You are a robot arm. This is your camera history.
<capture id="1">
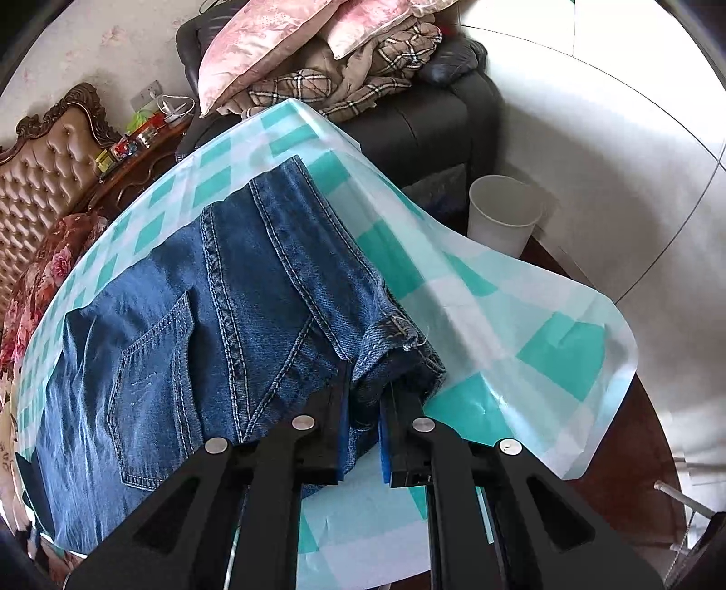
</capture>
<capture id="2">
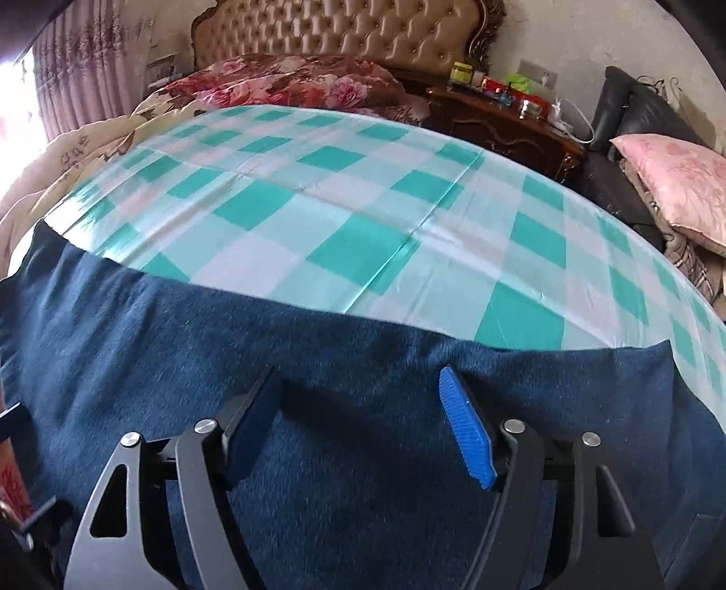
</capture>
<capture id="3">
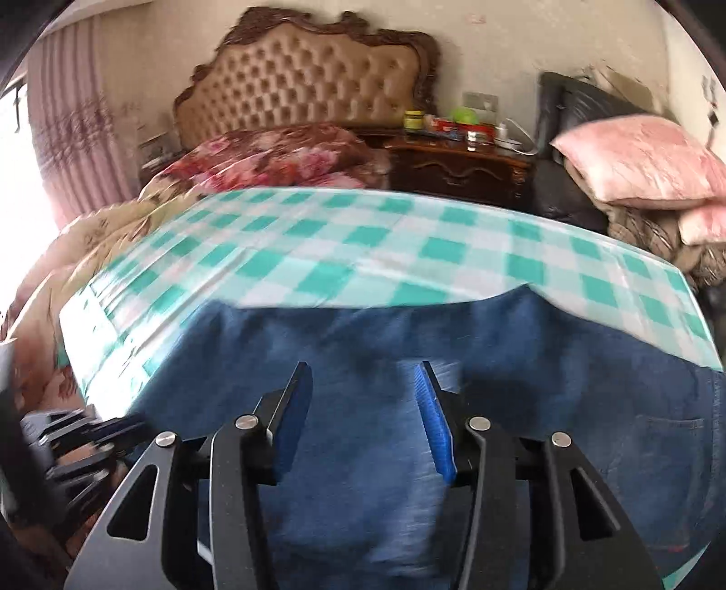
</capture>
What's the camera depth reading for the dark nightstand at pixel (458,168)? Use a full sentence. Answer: Seen from the camera, the dark nightstand at pixel (458,168) lies at a depth of 93.1cm.
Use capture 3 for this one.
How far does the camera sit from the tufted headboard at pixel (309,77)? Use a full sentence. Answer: The tufted headboard at pixel (309,77) has a depth from the camera of 116.8cm.
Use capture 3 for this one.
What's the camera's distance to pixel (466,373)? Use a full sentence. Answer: Pixel (466,373) appears at a camera distance of 20.1cm.
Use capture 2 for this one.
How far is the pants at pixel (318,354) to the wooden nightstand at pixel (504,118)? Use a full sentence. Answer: A string stretched from the pants at pixel (318,354) to the wooden nightstand at pixel (504,118) would measure 94.4cm.
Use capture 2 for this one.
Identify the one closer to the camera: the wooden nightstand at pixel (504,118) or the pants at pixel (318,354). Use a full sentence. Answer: Of the wooden nightstand at pixel (504,118) and the pants at pixel (318,354), the camera is closer to the pants.
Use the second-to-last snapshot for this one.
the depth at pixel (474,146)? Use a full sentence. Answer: The depth at pixel (474,146) is 32.2cm.
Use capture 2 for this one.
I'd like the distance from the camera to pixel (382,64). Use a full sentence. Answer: The depth of pixel (382,64) is 96.8cm.
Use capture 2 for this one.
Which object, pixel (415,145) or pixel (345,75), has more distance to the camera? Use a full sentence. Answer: Between pixel (415,145) and pixel (345,75), the one lying at greater depth is pixel (345,75).
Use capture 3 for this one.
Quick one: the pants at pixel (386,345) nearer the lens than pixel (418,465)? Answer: no
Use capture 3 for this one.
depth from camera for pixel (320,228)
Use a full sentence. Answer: Pixel (320,228) lies at roughly 43.2cm from the camera.
